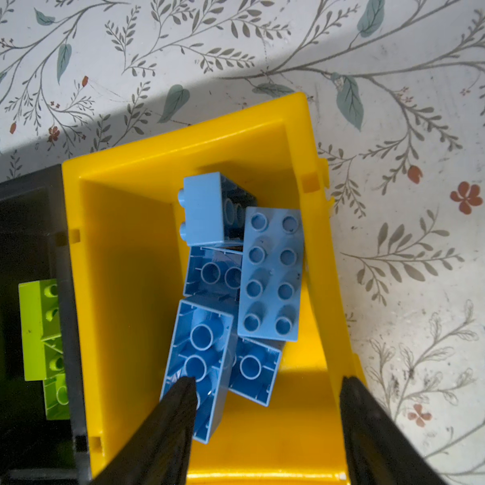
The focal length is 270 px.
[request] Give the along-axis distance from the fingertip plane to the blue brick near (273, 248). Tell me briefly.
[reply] Roughly 2.5 inches.
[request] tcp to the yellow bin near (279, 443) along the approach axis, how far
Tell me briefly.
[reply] About 1.0 inches, forward only.
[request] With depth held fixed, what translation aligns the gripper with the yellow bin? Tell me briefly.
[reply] Correction is 0.1 inches right and 3.0 inches down.
